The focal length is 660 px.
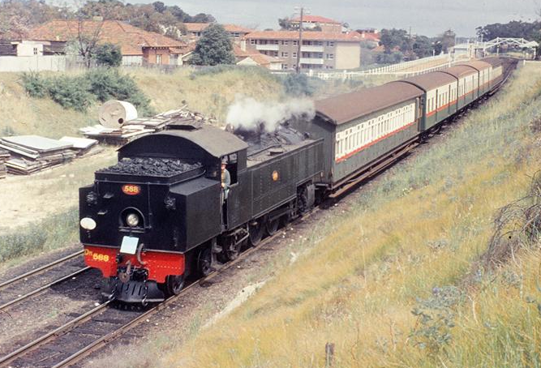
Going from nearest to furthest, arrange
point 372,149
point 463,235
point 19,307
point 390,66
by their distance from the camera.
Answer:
1. point 463,235
2. point 19,307
3. point 372,149
4. point 390,66

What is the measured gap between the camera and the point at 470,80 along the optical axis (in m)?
40.7

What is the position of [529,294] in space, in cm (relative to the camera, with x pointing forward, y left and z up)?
(536, -211, -90)

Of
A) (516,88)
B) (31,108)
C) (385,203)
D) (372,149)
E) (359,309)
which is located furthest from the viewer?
(516,88)

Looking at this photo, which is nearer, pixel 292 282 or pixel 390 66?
pixel 292 282

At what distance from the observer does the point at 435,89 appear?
30.4 metres

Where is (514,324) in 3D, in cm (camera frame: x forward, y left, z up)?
(527, -196, -113)

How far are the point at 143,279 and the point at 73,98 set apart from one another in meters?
28.0

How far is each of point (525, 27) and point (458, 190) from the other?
4843cm

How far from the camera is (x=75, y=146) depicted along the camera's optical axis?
29.9m

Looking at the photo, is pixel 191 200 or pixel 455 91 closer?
pixel 191 200

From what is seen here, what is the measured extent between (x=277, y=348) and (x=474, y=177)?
9016 mm

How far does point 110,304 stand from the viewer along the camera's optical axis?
476 inches

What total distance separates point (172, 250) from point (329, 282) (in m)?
2.81

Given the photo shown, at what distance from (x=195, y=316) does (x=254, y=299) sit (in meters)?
1.18

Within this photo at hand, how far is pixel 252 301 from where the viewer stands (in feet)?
35.8

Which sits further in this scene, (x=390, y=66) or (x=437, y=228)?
(x=390, y=66)

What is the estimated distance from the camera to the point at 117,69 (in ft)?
144

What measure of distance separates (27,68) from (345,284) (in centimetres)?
3799

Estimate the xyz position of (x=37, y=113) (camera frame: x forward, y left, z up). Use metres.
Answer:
(35.27, 12.27, 3.70)

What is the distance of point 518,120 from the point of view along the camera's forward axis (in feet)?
77.7

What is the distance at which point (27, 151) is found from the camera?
2715cm

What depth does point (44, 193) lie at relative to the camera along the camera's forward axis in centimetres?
2296
